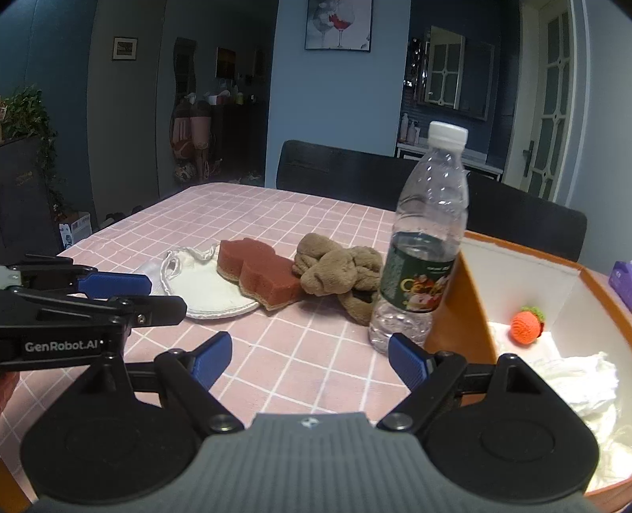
Input: Where along the depth axis is the spot at pixel x=401, y=71, counting from the camera? Answer in feet. Number only.
Output: 5.1
Input: Identify whichever of the spot at pixel x=525, y=336 and the spot at pixel x=169, y=219 lies farther from the camera.
Output: spot at pixel x=169, y=219
Input: Please tell me the depth of the spot at pixel x=284, y=132 as seen from the camera. Answer in feet. Number only.
Output: 6.4
Input: Tell me how far into the scene the spot at pixel x=298, y=81 sits, measured from the camera. Answer in feet. Number only.
Output: 5.7
Input: Tell me the distance between the camera and the spot at pixel x=370, y=283. Answer in feet. Number only.
Output: 1.1
Input: I'd like to know the distance between the spot at pixel x=401, y=71 and the spot at pixel x=241, y=78. Answer in feet. Number only.
Output: 7.9
